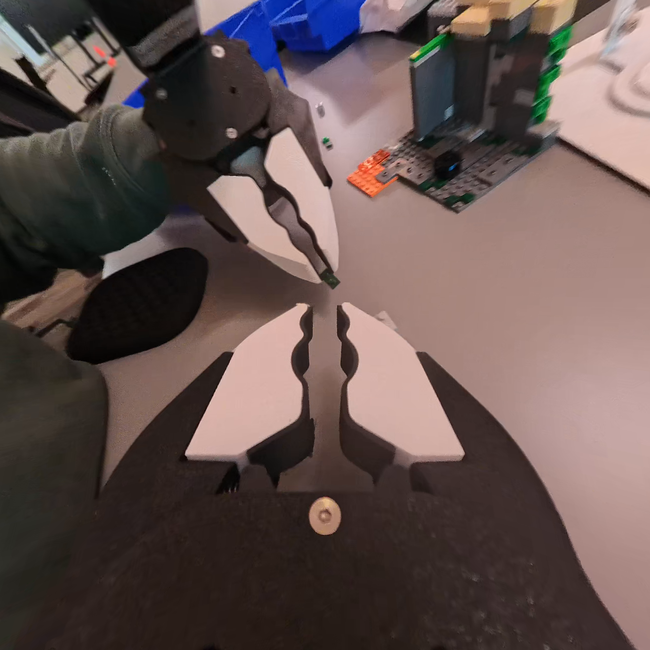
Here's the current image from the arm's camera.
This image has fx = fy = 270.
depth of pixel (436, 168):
0.24 metres
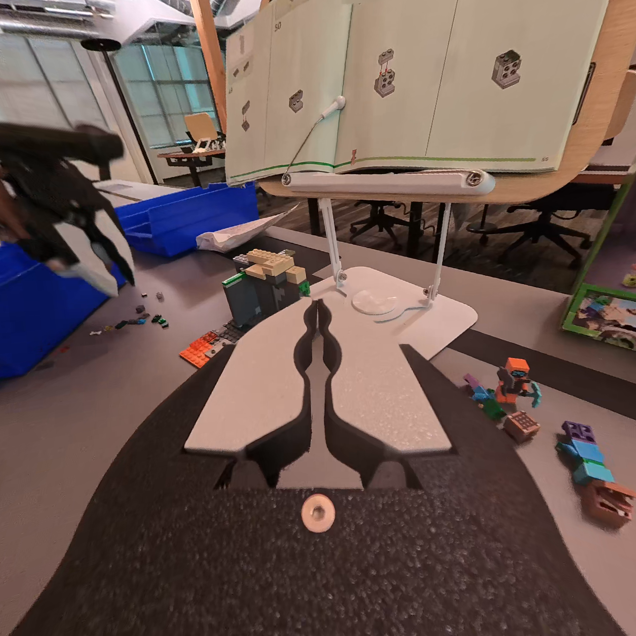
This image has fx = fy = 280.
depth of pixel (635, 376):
0.26 metres
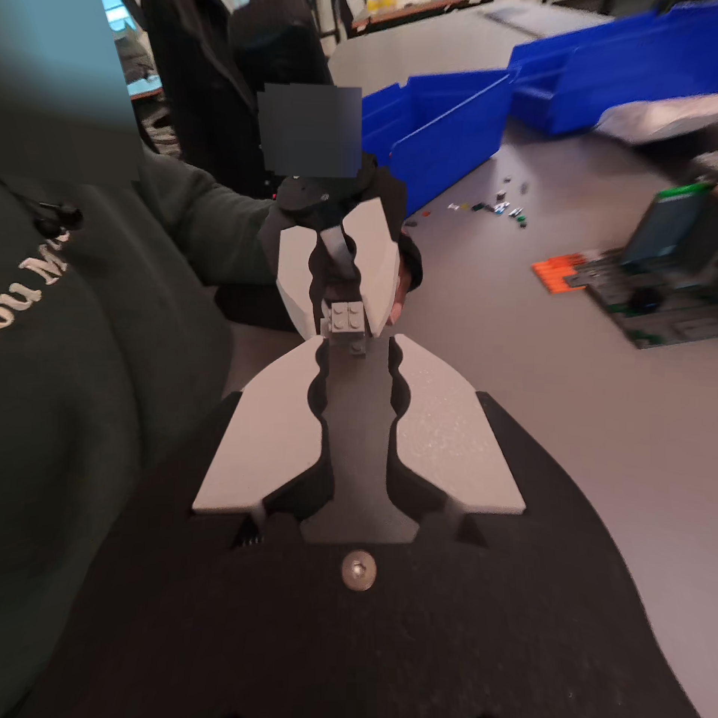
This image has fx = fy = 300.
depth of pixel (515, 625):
0.04 metres
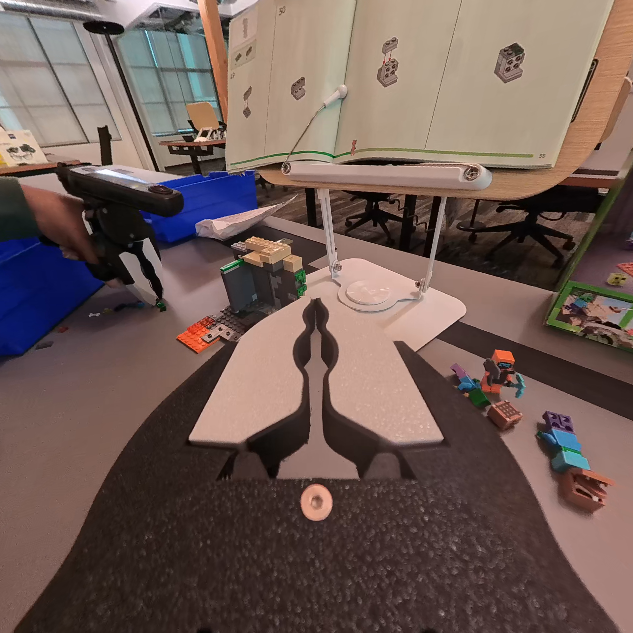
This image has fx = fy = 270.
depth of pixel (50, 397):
0.28 metres
